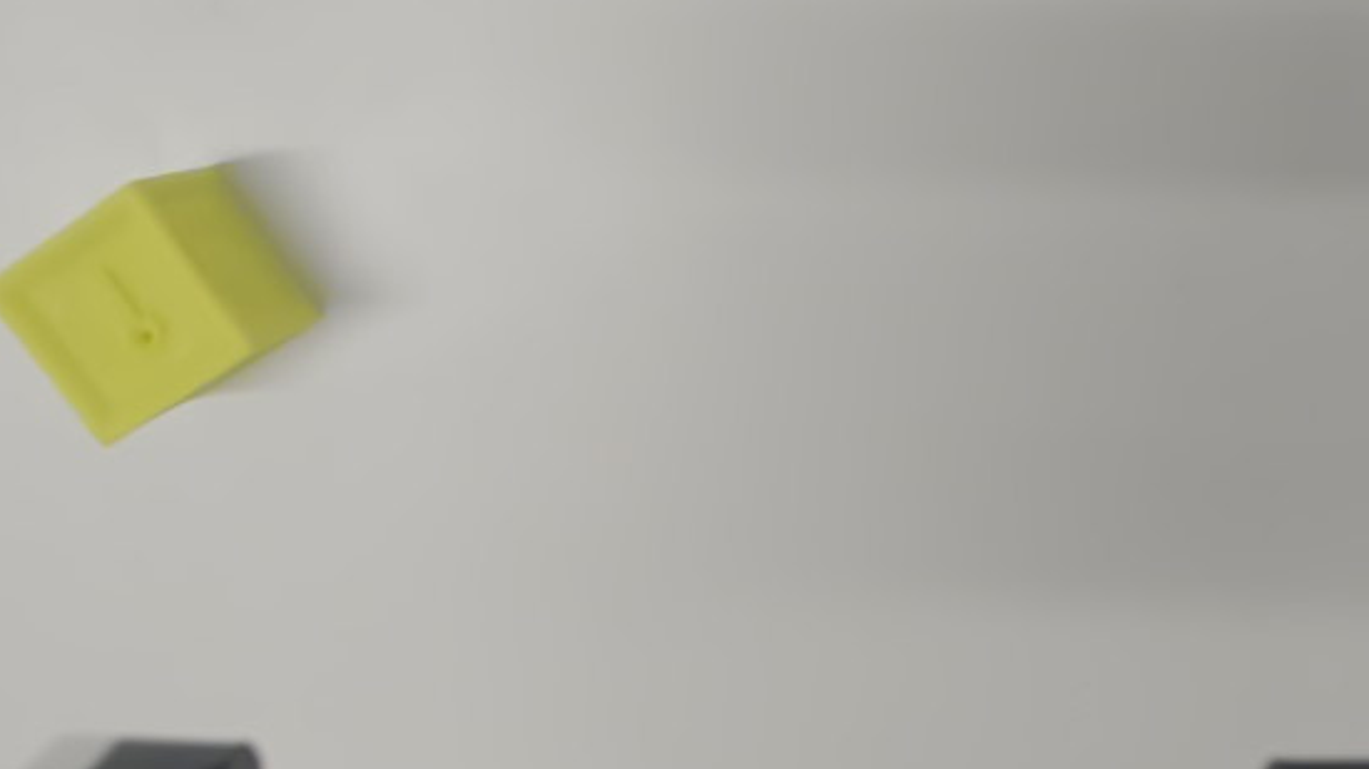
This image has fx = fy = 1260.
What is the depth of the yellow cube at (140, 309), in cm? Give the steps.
Actual size: about 7.7 cm
Opposite edges: (47, 374), (268, 221)
Size in the image = sqrt((268 - 47)^2 + (374 - 221)^2) = 269 px
Distance from the camera = focal length * actual size / size in the image = 1260 * 7.7 / 269 = 36.1 cm
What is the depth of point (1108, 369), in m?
0.402
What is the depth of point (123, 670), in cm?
43.0
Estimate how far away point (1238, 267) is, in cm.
39.3
